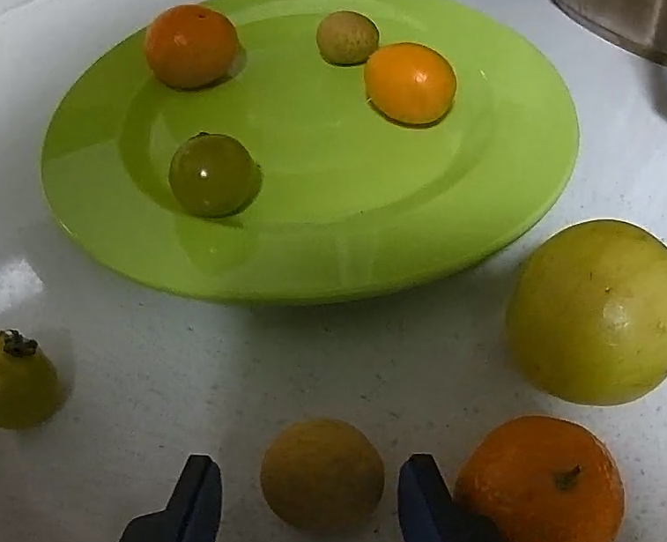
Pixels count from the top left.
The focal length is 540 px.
* **distance to pixel (287,63) minus distance to pixel (529,339):** 0.121 metres
* **greater camera distance (pixel (109,233), pixel (463,433)):** pixel (109,233)
* **range to pixel (336,347):** 0.159 metres
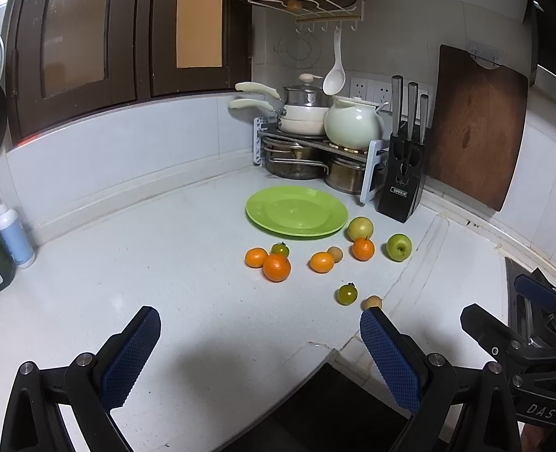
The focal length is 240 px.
* **greater camera distance (pixel (375,165), pixel (141,217)):** pixel (375,165)
* **range to pixel (324,223):** 0.496 metres
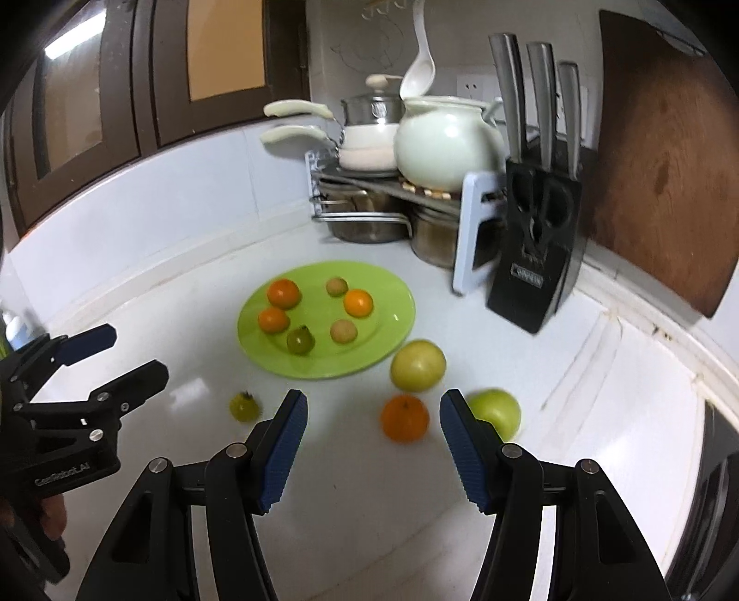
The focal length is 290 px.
* **greater camera distance (pixel (227,532), pixel (407,120)):** pixel (407,120)
* **range to pixel (207,260):** 0.506 metres
